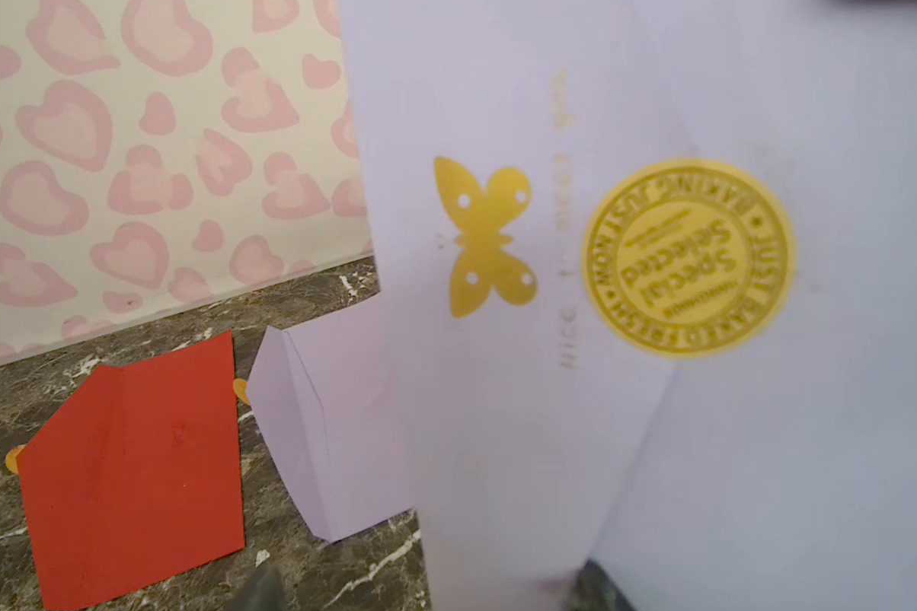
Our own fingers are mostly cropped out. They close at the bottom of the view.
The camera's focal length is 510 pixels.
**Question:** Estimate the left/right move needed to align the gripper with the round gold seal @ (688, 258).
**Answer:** Right: 0.034 m.

